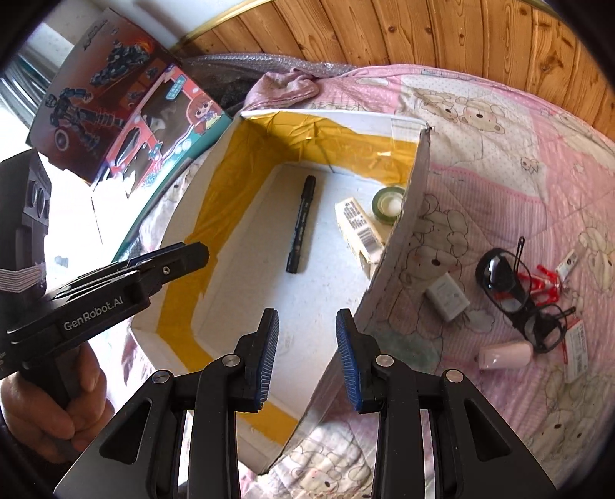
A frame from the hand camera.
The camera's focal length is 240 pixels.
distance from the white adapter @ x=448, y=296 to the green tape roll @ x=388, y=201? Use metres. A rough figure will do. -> A straight line from the white adapter @ x=448, y=296 to the green tape roll @ x=388, y=201 would be 0.13 metres long.
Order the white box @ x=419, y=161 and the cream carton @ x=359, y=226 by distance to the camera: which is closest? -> Of the white box @ x=419, y=161 and the cream carton @ x=359, y=226, the camera is closer to the white box.
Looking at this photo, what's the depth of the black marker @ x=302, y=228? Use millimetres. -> From the viewpoint of this photo, the black marker @ x=302, y=228 is 301 millimetres away.
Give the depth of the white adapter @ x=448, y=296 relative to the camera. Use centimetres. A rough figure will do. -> From the lens, the white adapter @ x=448, y=296 is about 20 centimetres away.
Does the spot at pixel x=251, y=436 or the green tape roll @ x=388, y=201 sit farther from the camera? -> Looking at the spot at pixel x=251, y=436 and the green tape roll @ x=388, y=201, the one further back is the green tape roll @ x=388, y=201.
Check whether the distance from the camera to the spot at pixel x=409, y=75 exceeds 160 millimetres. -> yes
